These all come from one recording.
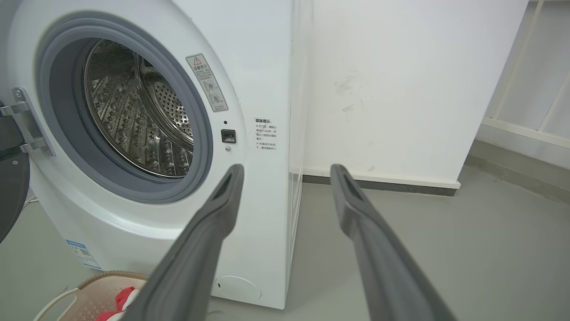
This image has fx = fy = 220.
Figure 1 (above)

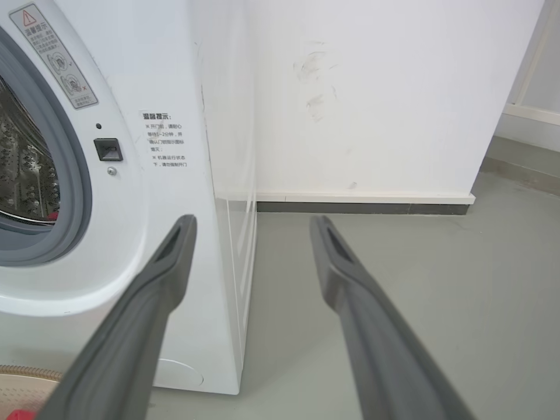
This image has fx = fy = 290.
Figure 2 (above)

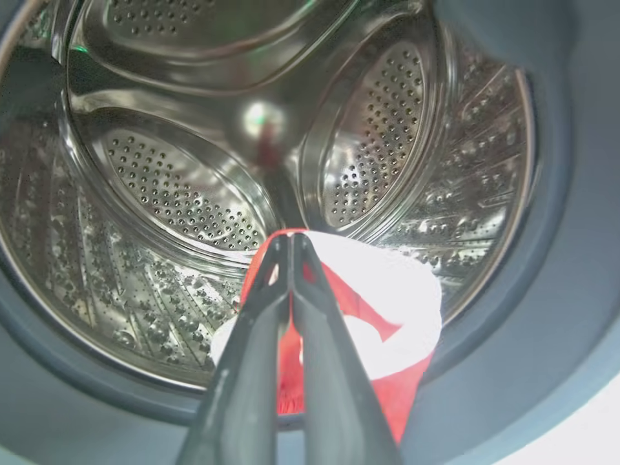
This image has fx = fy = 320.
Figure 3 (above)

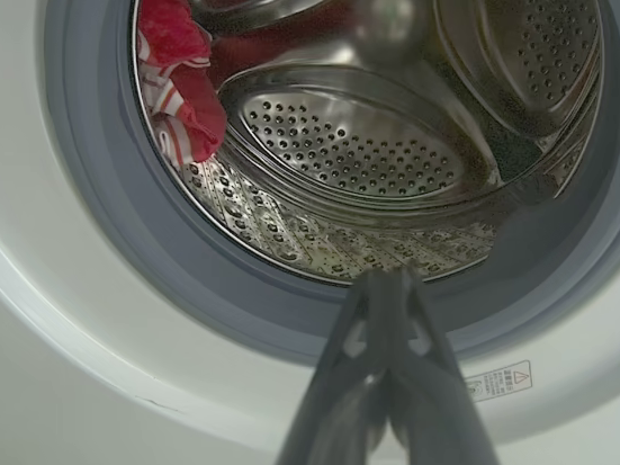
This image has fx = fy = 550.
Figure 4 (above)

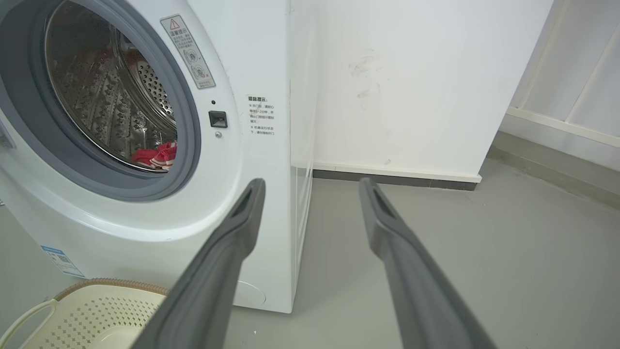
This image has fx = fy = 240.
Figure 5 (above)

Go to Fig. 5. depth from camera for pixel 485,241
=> roughly 76.9 cm
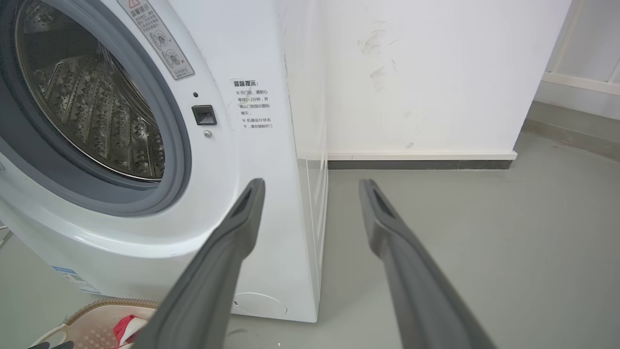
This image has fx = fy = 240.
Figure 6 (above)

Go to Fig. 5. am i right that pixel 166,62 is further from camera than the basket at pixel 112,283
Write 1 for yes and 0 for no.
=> 0
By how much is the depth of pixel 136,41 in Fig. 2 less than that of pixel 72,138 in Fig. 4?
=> 15.4 cm
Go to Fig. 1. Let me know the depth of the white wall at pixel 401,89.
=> roughly 80.7 cm
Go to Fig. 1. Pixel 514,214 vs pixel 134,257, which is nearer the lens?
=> pixel 134,257
